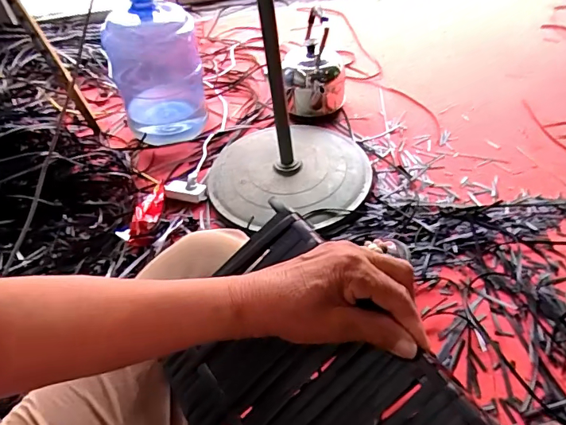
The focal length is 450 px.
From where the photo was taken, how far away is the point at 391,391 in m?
0.33

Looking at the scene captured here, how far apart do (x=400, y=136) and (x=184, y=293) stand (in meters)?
1.18

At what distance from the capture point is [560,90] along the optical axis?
1.51 m

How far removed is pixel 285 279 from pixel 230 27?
1889 mm

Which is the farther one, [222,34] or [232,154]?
[222,34]

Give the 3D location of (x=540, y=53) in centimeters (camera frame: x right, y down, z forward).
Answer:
(96.6, -59.6, 170.6)

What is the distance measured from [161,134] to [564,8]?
5.855ft

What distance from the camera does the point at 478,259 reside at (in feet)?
3.37

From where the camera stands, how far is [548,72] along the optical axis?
1.59 metres

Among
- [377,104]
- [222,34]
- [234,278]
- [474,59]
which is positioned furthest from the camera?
[222,34]

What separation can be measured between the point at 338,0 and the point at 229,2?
0.56 metres

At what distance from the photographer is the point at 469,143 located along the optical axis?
135.4 centimetres

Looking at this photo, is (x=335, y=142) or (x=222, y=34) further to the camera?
(x=222, y=34)

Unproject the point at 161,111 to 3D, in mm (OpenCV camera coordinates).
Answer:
(-386, -320, 1446)

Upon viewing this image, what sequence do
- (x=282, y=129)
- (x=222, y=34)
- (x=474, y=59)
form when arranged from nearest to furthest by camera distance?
(x=282, y=129) < (x=474, y=59) < (x=222, y=34)

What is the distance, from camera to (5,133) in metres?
1.33

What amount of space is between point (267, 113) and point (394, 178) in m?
0.51

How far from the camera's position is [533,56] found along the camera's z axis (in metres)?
1.68

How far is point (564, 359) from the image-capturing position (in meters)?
0.85

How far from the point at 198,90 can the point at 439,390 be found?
1.23m

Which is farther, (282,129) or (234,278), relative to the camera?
(282,129)

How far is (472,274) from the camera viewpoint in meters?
1.01

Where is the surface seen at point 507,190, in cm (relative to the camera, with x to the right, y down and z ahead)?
(58.8, -5.7, 118.8)
